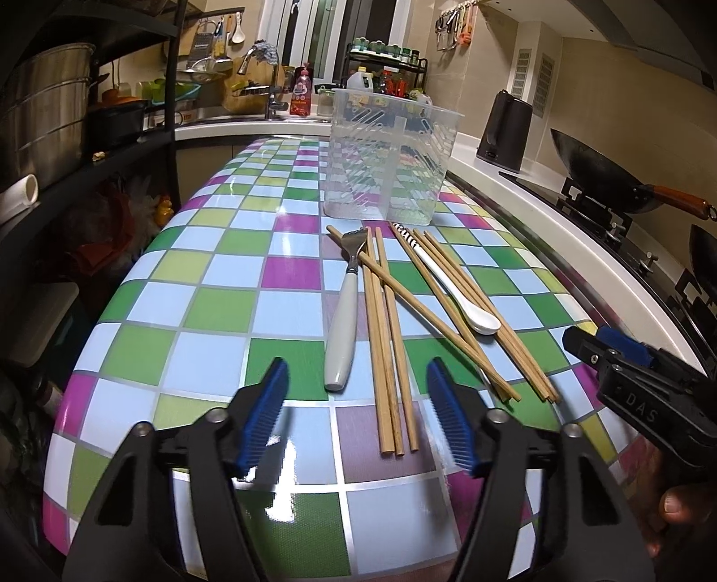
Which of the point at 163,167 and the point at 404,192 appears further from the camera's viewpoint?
the point at 163,167

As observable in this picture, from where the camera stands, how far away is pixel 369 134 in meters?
0.271

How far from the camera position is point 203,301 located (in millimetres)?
182

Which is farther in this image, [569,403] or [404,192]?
[404,192]

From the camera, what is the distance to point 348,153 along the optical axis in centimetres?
28.4

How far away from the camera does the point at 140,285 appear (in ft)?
0.579

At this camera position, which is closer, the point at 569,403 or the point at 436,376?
the point at 436,376

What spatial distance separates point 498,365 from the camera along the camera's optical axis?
179mm

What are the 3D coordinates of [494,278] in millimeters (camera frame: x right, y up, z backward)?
(146, 14, -272)

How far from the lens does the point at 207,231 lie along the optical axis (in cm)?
25.4

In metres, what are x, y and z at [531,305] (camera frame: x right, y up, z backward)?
(0.178, -0.014, -0.244)

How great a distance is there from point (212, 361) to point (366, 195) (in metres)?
0.254

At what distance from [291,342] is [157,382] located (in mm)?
92

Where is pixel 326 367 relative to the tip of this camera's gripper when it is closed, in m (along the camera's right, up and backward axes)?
(-0.019, -0.009, -0.025)

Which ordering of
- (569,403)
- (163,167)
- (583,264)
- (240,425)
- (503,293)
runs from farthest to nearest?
(163,167) > (583,264) > (503,293) > (569,403) > (240,425)

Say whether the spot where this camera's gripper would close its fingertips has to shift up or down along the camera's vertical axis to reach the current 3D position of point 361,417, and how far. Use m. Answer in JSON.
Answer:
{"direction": "down", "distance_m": 0.034}

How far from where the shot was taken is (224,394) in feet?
0.433

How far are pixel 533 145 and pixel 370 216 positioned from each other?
104.7cm

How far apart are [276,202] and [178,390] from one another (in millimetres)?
275

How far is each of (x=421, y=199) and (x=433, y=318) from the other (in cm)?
19.6

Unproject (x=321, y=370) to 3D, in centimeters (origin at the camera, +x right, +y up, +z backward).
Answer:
(-2.2, -4.8, -15.9)

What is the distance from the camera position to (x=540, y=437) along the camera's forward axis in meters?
0.066

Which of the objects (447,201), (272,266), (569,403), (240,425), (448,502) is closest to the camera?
(240,425)

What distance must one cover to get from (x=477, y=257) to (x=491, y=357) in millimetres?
152

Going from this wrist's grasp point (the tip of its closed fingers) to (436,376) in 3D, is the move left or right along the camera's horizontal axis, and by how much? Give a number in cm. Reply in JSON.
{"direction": "right", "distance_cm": 3.2}

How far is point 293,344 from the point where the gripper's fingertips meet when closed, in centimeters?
5.8

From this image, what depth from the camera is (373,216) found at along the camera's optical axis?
1.102ft
